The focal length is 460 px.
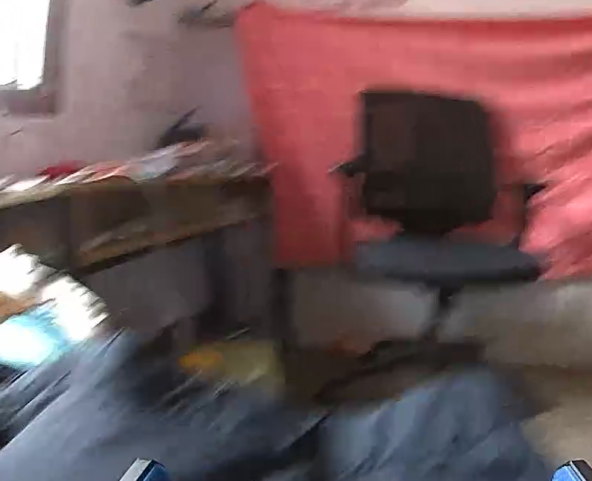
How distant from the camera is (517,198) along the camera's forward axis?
123.6cm

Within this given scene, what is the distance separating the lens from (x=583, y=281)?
4.616ft

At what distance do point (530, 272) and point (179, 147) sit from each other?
1077 millimetres

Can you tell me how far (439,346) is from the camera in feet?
4.281

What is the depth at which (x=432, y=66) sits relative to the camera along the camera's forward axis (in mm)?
1465

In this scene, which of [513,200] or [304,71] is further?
[304,71]

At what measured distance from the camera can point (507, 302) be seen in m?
1.518

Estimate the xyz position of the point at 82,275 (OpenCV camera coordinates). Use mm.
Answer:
(-399, 48, 791)

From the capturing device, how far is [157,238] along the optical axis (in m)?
1.021

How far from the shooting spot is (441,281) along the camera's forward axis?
102.2cm

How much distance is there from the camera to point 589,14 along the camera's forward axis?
4.175ft

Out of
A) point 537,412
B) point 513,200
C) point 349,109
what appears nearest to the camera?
point 537,412

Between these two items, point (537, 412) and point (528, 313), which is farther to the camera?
point (528, 313)

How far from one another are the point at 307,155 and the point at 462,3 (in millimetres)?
817

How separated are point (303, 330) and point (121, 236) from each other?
1086mm

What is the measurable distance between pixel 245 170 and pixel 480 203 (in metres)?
0.739

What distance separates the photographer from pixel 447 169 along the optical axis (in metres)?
1.371

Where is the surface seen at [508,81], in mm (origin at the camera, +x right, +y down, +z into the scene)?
(695, -577, 1391)

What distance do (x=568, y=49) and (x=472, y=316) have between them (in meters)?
1.054

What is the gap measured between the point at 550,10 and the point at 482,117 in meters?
0.544

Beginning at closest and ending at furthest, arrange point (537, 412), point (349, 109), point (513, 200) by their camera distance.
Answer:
point (537, 412) < point (513, 200) < point (349, 109)

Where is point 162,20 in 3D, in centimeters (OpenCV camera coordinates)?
(-50.6, -82.8, 151.6)
